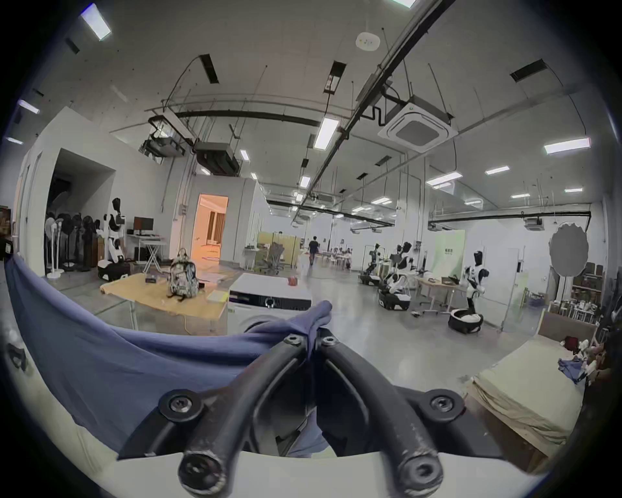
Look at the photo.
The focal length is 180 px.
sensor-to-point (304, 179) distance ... 6.62 metres.
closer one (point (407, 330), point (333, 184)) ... Point (407, 330).
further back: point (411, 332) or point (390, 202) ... Point (390, 202).
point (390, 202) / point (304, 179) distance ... 3.64 metres.
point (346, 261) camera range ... 7.30 metres.
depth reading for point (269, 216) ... 7.74 metres.
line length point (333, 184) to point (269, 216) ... 3.29 metres.
